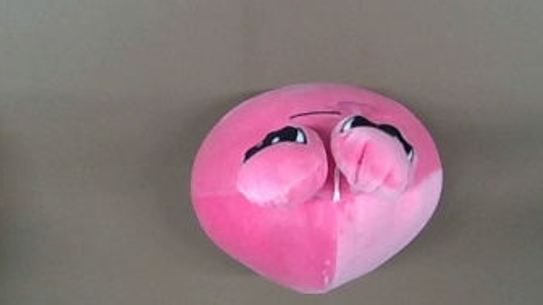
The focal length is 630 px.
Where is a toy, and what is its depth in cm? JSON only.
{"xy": [319, 176], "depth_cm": 35.9}
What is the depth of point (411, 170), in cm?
37.5
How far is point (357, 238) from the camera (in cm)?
41.5
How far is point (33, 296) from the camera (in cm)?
56.6
